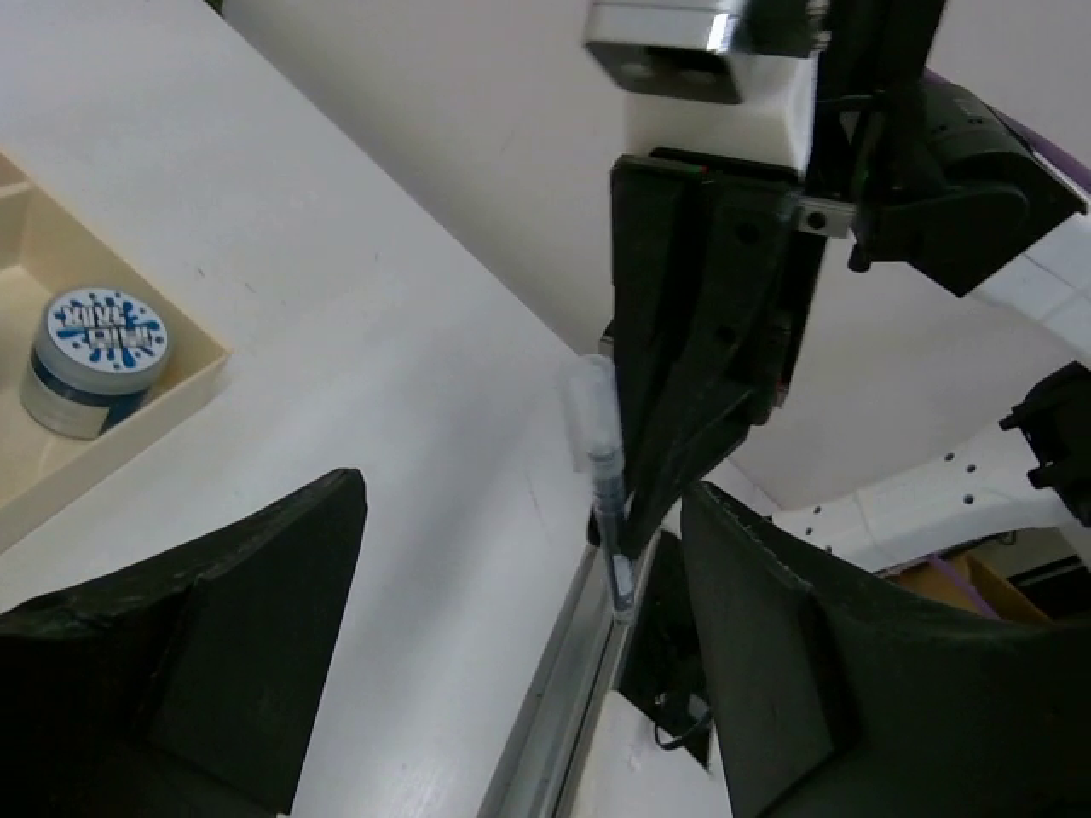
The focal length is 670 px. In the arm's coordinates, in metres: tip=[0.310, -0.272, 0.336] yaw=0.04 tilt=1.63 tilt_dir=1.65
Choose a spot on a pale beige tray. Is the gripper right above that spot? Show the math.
Pale beige tray: pixel (51, 254)
Going straight down, the gripper lands at: (166, 794)
Offset right in the image ≈ -0.183 m
Offset up in the image ≈ 0.269 m
Image right, in the arm's axes = (cos(yaw), sin(yaw)) = (cos(0.04), sin(0.04)) = (0.999, 0.040)
Image up, in the arm's axes = (-sin(yaw), cos(yaw)) = (-0.040, 0.999)
Move = offset right × image right + offset up × image up = -0.183 × (0.999, 0.040) + 0.269 × (-0.040, 0.999) = (-0.194, 0.261) m
Target = tip + move = (0.310, -0.272) + (-0.194, 0.261) = (0.116, -0.011) m
Length of the move = √((-0.194)² + 0.261²) = 0.325 m
Lined up (within 0.02 m)? 0.325 ≥ 0.02, so no
